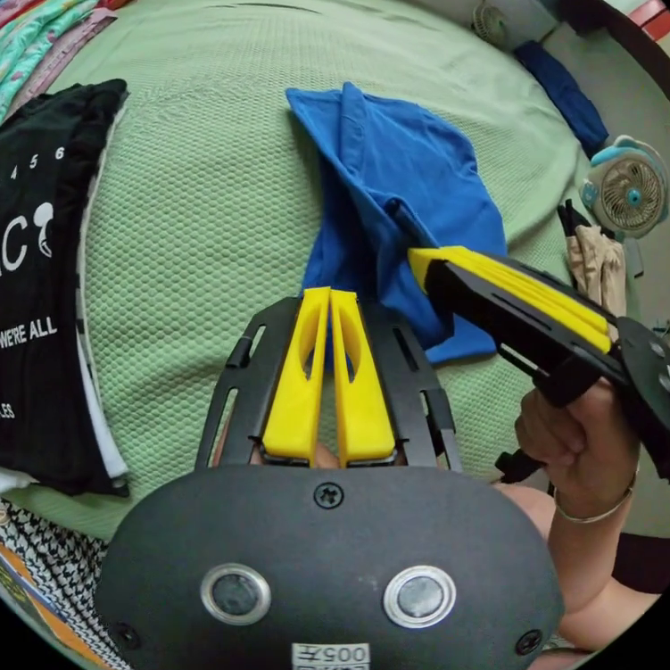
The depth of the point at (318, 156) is 22 centimeters.
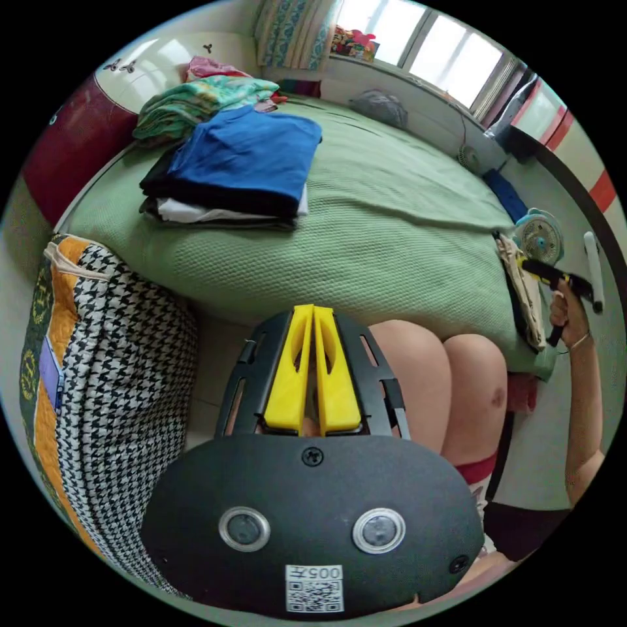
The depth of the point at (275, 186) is 25 centimeters.
